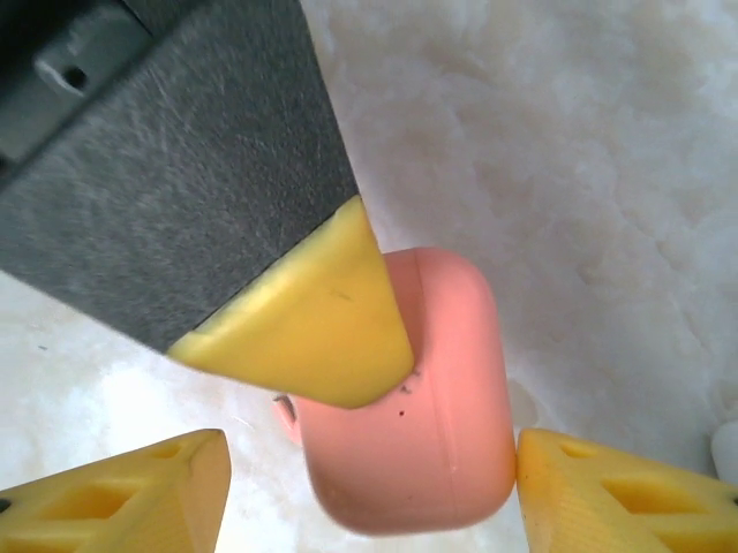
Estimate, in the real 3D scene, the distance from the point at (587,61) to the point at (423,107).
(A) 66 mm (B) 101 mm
B
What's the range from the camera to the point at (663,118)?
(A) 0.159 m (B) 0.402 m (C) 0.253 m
C
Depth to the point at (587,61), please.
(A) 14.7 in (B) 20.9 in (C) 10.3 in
C
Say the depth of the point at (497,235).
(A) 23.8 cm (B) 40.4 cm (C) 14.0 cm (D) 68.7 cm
A
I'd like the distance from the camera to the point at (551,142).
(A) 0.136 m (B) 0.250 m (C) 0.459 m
B
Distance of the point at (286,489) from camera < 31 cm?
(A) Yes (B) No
A
